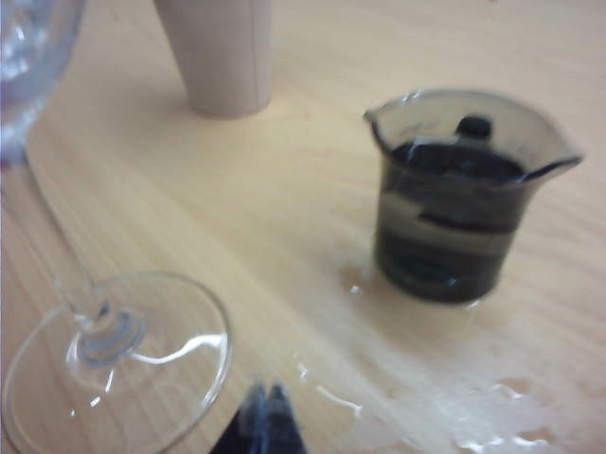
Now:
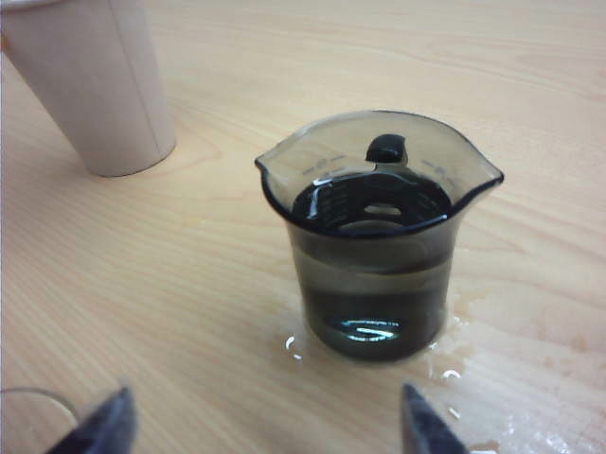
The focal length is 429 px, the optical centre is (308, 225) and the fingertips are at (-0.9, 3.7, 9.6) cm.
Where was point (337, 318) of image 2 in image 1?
[406, 255]
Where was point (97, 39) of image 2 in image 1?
out of view
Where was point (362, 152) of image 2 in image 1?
[453, 125]
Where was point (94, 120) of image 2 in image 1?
[211, 66]
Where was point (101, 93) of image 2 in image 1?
[224, 43]
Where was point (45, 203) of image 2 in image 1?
[156, 130]
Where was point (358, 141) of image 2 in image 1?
[452, 114]
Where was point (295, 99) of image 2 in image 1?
[382, 78]
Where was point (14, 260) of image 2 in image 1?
[129, 170]
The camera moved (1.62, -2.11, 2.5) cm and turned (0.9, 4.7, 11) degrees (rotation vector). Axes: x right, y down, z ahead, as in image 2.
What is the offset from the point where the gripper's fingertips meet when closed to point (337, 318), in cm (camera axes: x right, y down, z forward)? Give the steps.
Match in image 1: (406, 255)
Lens distortion: small
With the camera's turn undone = (406, 255) rotated by (-0.9, -4.7, -11) degrees = (374, 246)
Shift in y = 246 - 318 = -72 px
Pixels from centre = 246 - 225 = 21 px
Depth = (focal length * move down - pixels from centre * move ahead) / shift = (429 * (-2.11) - 21 * 2.5) / (-72) = (-905.19 - 52.5) / (-72) = -957.69 / (-72) = 13.3 cm
Right of the camera = (x - centre x) * depth / focal length = (337 - 308) * 13.3 / 429 = 0.9 cm
Down from the camera = (y - centre y) * depth / focal length = (318 - 225) * 13.3 / 429 = 2.9 cm
From the fingertips = (right, down, depth) - fingertips = (0.9, 2.9, 13.3) - (-0.9, 3.7, 9.6) = (1.8, -0.8, 3.7) cm
Would the fingertips close on that exact spot? no
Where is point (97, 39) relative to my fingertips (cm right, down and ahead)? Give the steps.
Match in image 1: out of view, so can't triangulate
Estimated depth ≈ 19.0 cm
Right of the camera = (x - centre x) * depth / focal length = (97 - 308) * 19.0 / 429 = -9.3 cm
Down from the camera = (y - centre y) * depth / focal length = (39 - 225) * 19.0 / 429 = -8.2 cm
From the fingertips = (right, down, depth) - fingertips = (-9.3, -8.2, 19.0) - (-0.9, 3.7, 9.6) = (-8.4, -11.9, 9.4) cm
Would the fingertips close on that exact spot? no
